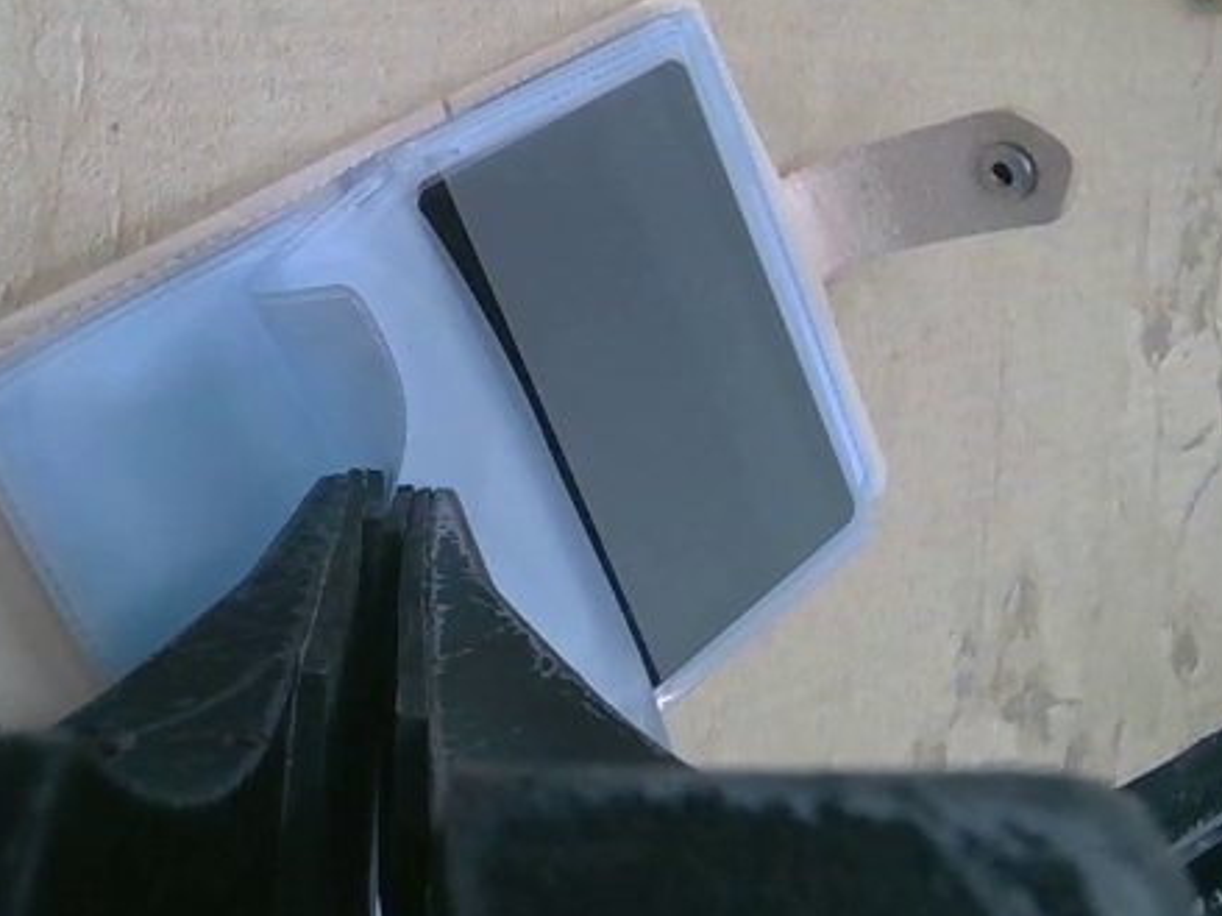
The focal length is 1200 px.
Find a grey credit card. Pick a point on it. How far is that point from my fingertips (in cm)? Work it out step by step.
Where the fingertips would meet: pixel (390, 508), depth ≈ 14.8 cm
Grey credit card: pixel (588, 224), depth ≈ 18.5 cm
Ahead = object depth − fingertip depth = 18.5 − 14.8 = 3.7 cm
Right of the fingertips ≈ 2.9 cm
Down from the fingertips ≈ -3.8 cm
Total distance = √(ahead² + right² + down²) = √(3.7² + 2.9² + (-3.8)²) = 6.0 cm
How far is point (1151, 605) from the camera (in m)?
0.293
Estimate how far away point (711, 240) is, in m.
0.198
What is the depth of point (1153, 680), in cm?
29.1
